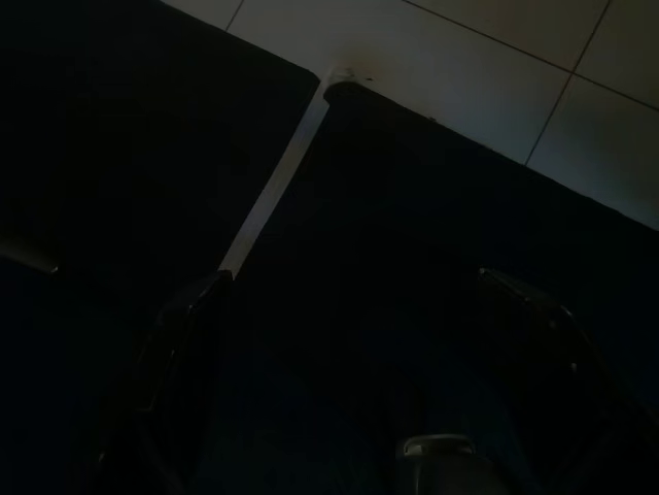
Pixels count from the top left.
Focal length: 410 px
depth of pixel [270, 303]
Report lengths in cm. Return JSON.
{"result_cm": 65.6}
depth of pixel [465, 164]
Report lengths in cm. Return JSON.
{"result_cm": 66.3}
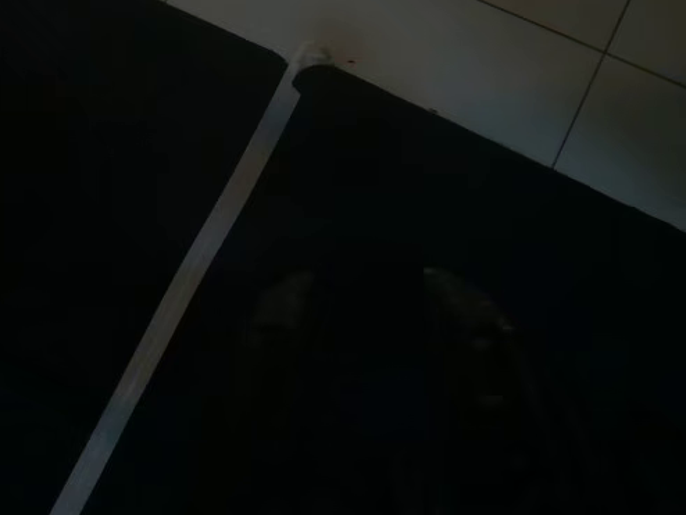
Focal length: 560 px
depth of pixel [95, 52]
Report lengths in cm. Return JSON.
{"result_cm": 72.3}
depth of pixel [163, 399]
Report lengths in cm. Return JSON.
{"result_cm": 65.9}
